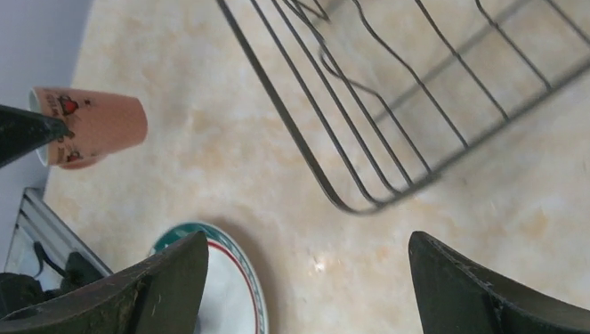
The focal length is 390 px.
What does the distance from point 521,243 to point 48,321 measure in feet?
0.885

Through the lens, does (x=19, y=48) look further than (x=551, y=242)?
Yes

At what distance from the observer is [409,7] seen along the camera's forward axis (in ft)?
1.028

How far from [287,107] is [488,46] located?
183 mm

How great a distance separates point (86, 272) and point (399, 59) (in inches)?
20.17

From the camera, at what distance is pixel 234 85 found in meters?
0.425

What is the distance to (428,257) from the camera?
120 mm

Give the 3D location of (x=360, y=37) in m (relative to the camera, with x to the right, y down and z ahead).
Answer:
(0.058, -0.113, 0.339)

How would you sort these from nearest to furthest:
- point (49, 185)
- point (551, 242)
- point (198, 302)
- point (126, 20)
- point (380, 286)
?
point (198, 302) → point (551, 242) → point (380, 286) → point (126, 20) → point (49, 185)

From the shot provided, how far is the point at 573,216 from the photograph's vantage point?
0.233m

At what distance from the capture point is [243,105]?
0.415 meters

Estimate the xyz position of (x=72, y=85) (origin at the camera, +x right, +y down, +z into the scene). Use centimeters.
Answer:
(-35.5, -12.9, 64.2)

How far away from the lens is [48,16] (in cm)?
64.7

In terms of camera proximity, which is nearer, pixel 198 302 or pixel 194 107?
pixel 198 302

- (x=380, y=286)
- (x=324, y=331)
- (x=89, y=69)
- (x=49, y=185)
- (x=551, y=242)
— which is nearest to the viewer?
(x=551, y=242)

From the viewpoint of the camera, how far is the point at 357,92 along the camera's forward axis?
335 mm

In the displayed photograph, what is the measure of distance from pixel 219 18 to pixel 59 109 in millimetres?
199

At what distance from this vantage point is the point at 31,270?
0.672m

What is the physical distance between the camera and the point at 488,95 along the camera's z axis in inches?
10.63

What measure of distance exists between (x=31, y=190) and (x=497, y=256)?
2.489 feet

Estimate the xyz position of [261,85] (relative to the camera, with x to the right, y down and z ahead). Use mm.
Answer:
(-34, -83, 403)

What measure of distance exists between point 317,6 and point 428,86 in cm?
14.1

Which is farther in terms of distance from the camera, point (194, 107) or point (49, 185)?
point (49, 185)
